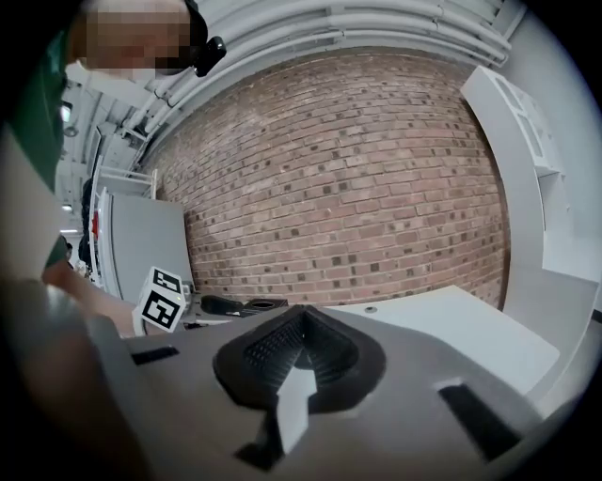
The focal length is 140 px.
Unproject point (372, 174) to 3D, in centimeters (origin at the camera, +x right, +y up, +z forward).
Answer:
(33.9, 29.8, 61.2)

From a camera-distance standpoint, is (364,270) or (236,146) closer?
(364,270)

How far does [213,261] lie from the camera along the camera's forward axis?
867 mm

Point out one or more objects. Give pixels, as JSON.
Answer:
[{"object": "case", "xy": [218, 304]}]

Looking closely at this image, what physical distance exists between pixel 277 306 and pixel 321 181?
61.6cm

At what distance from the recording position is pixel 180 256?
2.557 ft

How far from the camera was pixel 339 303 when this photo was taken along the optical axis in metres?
0.675

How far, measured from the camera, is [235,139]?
794 mm

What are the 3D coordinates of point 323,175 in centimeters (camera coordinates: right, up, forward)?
(10.3, 30.4, 67.0)

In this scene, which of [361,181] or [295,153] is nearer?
[361,181]

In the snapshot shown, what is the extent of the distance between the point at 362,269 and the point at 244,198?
75.0cm

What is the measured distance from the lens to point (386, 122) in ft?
1.873

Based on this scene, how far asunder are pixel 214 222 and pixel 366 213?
905 millimetres

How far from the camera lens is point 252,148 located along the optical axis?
0.763m

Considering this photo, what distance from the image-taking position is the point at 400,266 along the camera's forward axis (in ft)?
1.961

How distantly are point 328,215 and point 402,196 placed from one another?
0.369 meters

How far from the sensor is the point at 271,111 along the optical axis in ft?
2.379
